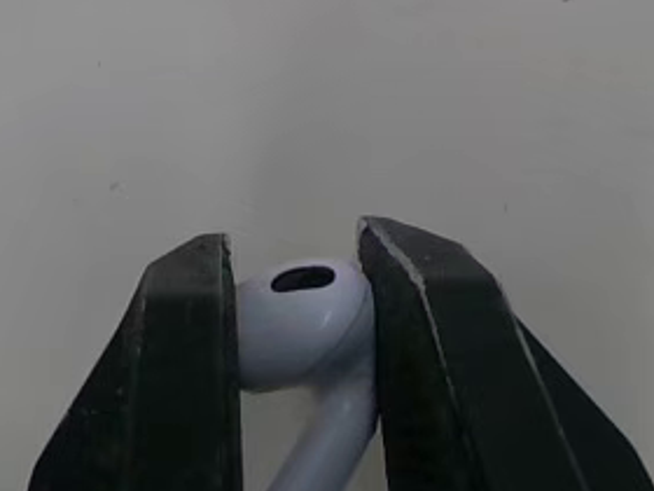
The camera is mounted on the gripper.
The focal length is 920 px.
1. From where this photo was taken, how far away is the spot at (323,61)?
11.9 centimeters
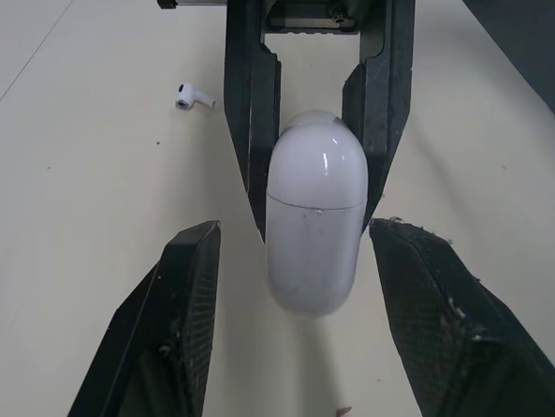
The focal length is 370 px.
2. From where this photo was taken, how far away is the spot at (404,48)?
9.1 centimeters
